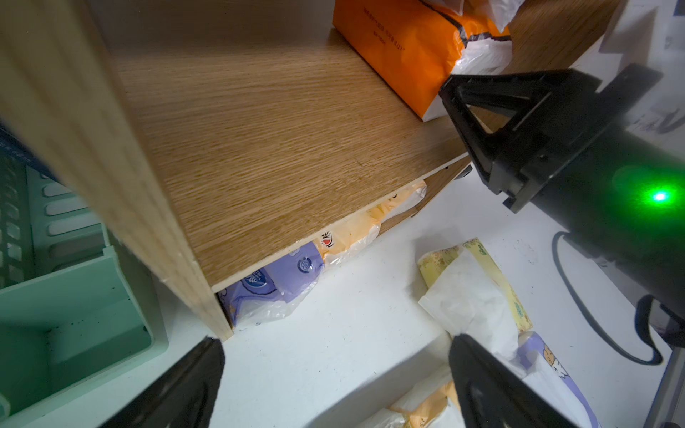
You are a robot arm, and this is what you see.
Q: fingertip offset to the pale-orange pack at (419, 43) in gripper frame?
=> 6.7 centimeters to the right, 11.4 centimeters up and 17.3 centimeters forward
